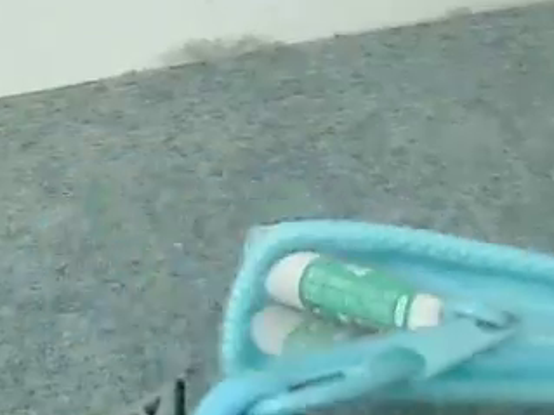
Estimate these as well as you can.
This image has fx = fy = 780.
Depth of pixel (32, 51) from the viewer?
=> 17.3 in
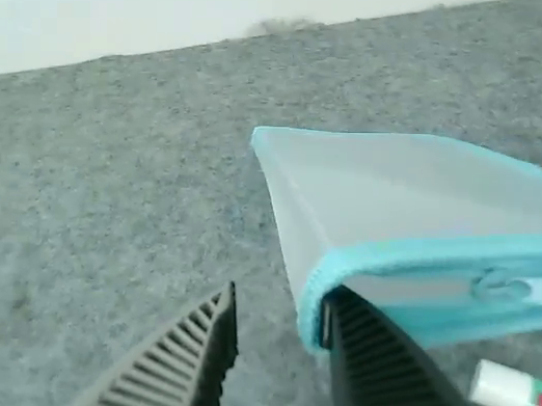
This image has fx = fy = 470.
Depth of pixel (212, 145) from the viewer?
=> 13.7 in
